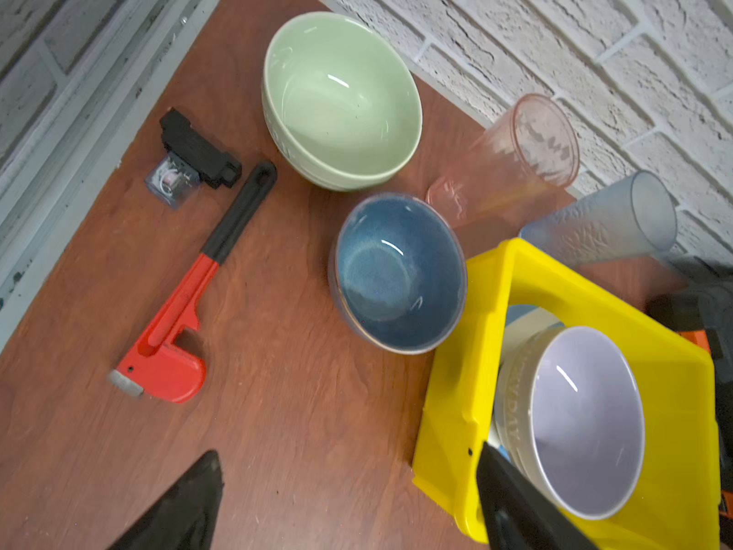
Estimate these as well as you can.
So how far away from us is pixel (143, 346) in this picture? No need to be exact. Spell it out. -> Twenty-three centimetres
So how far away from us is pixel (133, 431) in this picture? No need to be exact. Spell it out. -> Twenty-three centimetres
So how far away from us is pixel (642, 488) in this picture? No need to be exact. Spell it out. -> Forty-two centimetres
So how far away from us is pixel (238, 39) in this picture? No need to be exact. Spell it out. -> Thirty-four centimetres
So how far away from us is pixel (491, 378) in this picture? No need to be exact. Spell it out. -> Twenty-six centimetres
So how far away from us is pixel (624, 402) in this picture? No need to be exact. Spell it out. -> Thirty-three centimetres
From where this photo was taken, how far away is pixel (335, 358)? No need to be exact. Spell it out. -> Thirty-one centimetres
